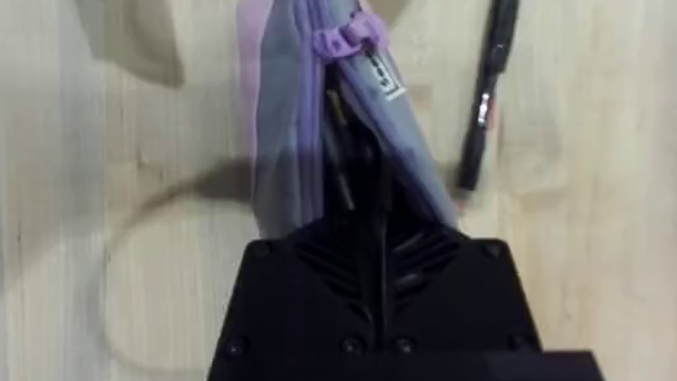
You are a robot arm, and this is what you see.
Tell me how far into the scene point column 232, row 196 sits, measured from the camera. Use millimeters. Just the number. 279
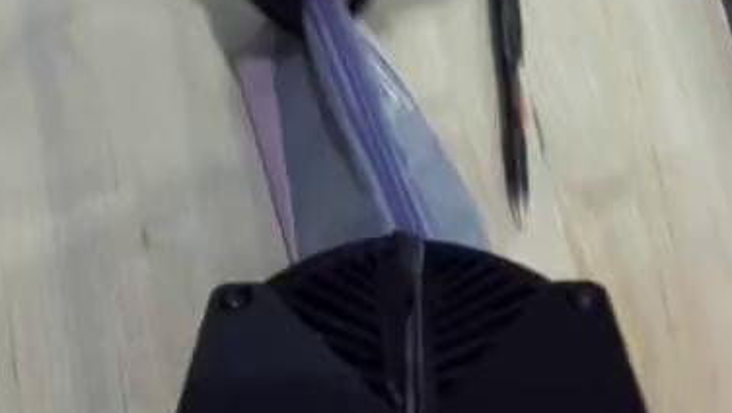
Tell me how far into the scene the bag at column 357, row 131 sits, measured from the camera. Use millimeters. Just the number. 271
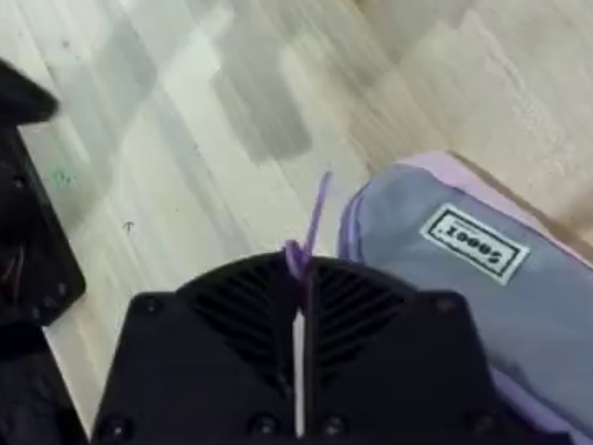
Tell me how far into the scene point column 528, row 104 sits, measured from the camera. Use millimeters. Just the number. 283
